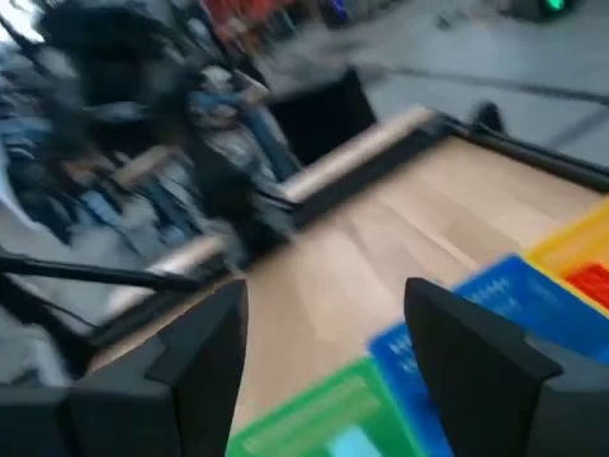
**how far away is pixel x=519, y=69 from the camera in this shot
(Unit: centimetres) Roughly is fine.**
~266 cm

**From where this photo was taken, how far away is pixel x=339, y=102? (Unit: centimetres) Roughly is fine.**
~247 cm

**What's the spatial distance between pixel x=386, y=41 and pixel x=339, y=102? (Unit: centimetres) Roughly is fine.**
~280 cm

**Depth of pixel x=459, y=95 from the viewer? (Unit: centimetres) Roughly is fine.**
~276 cm

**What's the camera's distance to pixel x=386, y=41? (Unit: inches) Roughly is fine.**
~188 in

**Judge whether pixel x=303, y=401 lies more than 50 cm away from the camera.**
no

